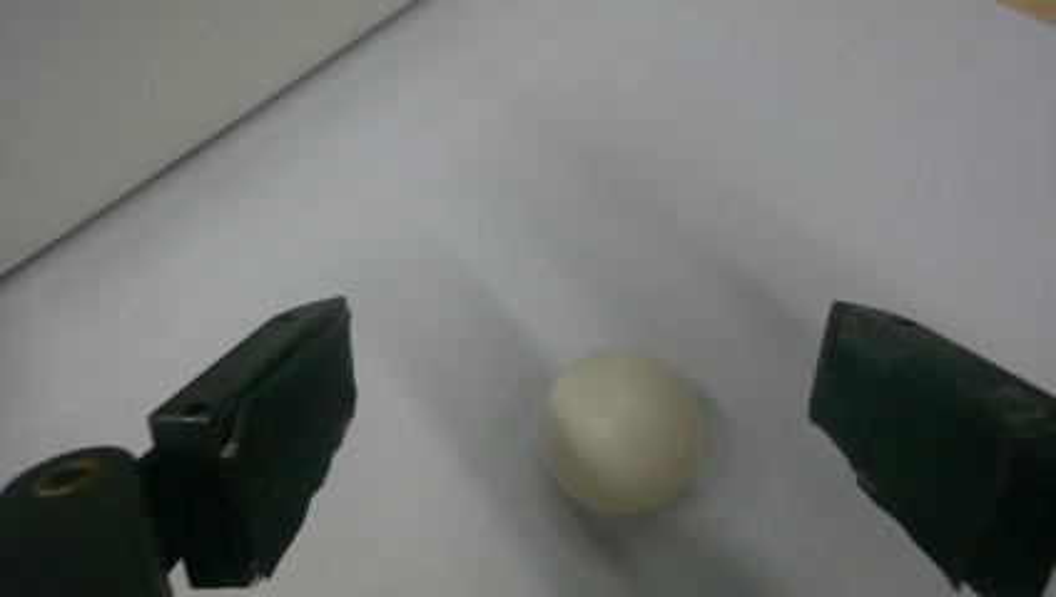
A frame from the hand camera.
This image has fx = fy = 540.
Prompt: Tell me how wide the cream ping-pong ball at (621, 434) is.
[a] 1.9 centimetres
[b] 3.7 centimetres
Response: [b]

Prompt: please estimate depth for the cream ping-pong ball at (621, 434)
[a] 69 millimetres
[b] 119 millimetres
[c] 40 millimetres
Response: [b]

